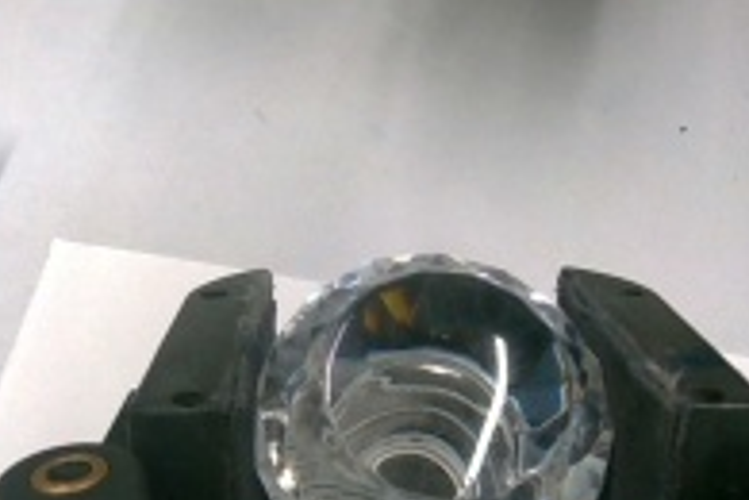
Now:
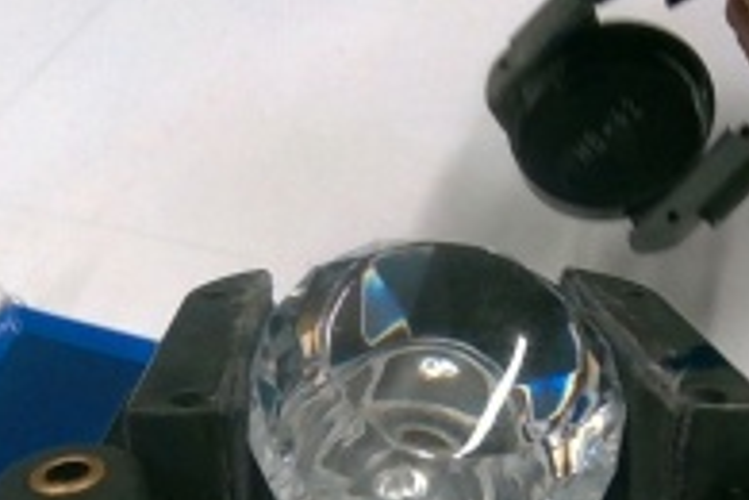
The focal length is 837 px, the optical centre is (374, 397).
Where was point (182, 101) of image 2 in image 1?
out of view
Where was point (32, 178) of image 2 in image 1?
out of view
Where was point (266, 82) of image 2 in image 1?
out of view
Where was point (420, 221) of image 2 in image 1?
out of view
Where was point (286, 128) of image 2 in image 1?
out of view
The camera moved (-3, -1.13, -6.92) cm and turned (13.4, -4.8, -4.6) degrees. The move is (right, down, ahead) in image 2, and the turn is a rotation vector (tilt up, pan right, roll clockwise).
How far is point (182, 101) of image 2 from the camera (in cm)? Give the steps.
In image 1: out of view, so can't triangulate
Depth by eye ≈ 35.2 cm
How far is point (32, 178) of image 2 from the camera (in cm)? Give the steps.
In image 1: out of view, so can't triangulate
Depth by eye ≈ 32.4 cm
